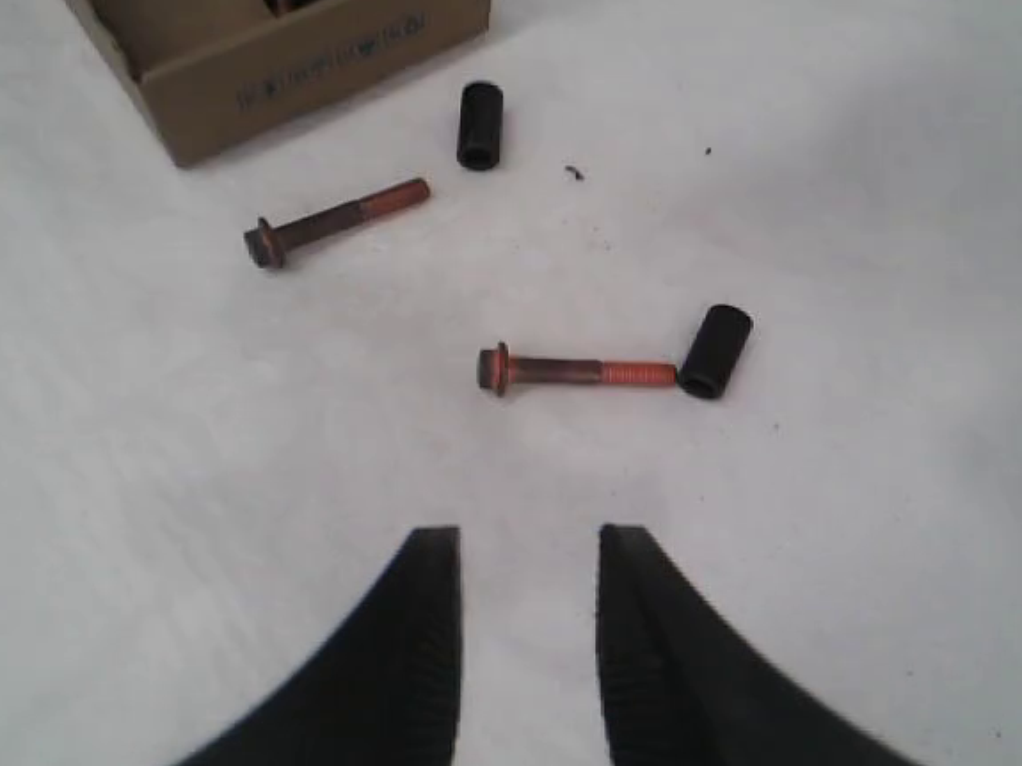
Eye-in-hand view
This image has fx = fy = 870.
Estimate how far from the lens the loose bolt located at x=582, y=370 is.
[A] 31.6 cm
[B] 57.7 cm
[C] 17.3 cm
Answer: A
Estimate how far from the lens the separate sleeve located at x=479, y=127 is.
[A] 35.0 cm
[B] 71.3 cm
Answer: A
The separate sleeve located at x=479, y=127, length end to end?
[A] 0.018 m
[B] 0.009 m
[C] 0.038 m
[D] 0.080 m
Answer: C
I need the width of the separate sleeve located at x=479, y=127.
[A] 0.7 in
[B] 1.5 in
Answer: A
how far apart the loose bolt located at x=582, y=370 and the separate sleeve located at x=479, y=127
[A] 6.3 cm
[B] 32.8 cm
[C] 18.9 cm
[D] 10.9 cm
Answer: D
